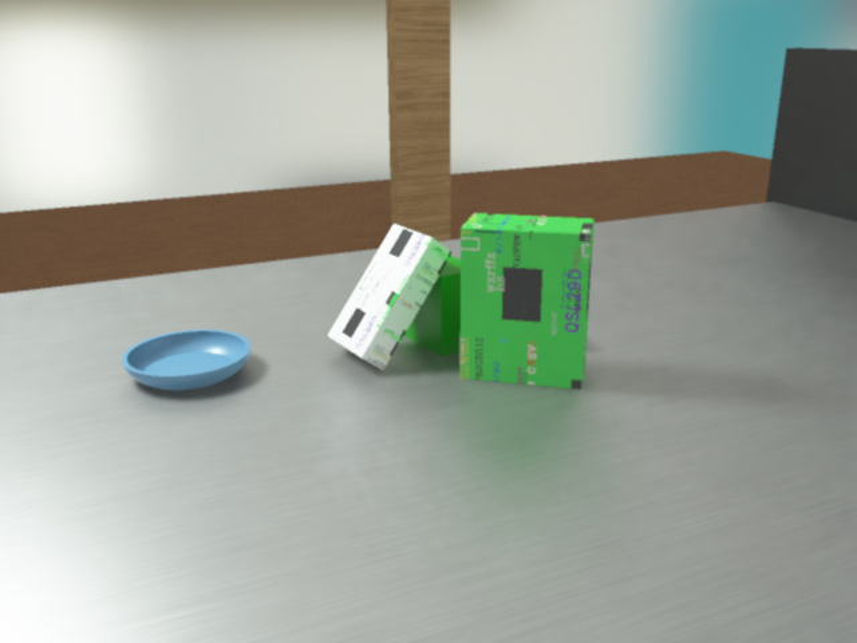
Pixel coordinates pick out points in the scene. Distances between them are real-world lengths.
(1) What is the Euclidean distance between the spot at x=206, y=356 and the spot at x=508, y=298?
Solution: 20.8cm.
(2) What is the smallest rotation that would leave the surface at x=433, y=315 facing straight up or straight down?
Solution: 90°.
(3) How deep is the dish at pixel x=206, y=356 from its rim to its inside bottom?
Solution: 1.2cm.
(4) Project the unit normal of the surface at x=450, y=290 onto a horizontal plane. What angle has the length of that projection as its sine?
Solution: 90°.
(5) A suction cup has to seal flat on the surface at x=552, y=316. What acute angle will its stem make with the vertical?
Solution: 90°.
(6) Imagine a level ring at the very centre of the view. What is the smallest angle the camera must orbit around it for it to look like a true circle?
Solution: 70°.
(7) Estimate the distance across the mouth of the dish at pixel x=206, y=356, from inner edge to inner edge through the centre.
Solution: 7.4cm.
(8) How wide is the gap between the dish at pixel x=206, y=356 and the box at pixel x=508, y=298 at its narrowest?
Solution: 13.6cm.
